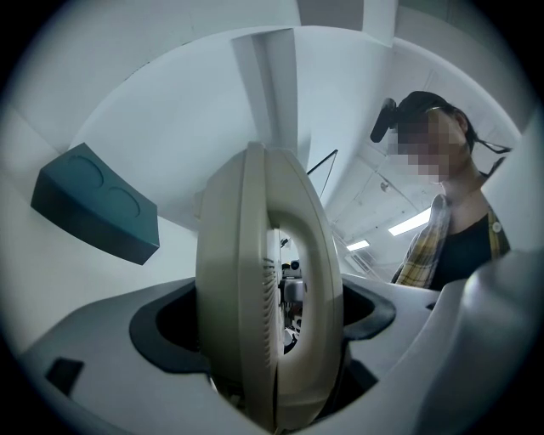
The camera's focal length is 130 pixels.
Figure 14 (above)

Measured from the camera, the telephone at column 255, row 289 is 2 inches away.
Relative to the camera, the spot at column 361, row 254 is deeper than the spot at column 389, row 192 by 70 inches.
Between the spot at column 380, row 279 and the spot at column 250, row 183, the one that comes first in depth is the spot at column 250, row 183.
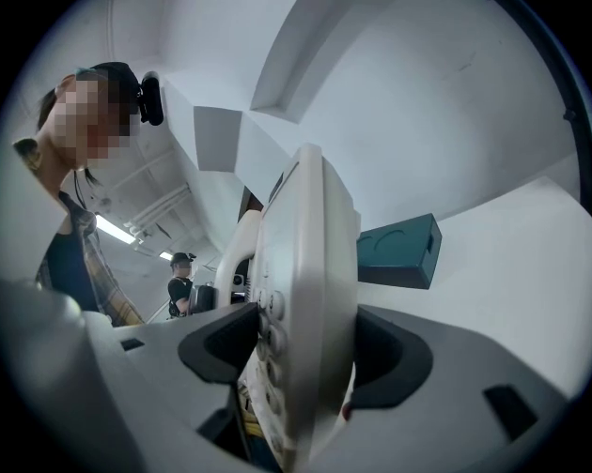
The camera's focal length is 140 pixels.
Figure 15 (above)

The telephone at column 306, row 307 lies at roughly 2 inches from the camera.
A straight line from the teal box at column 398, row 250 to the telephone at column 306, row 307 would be 10 inches long.
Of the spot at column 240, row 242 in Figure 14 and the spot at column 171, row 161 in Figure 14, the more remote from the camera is the spot at column 171, row 161 in Figure 14.
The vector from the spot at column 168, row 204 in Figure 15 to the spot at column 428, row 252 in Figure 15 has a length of 128 inches.
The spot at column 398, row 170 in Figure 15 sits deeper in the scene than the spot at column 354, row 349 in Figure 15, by 14 inches.
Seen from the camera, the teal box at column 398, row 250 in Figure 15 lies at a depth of 9 inches.
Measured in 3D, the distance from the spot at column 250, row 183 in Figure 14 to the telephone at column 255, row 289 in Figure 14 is 2 inches.
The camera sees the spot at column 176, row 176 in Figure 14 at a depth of 19 inches.
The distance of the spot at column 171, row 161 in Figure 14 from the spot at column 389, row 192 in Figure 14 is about 99 inches.
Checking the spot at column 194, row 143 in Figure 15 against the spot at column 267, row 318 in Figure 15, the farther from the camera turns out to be the spot at column 194, row 143 in Figure 15.
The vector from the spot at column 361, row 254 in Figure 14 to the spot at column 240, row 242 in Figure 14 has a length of 174 inches.
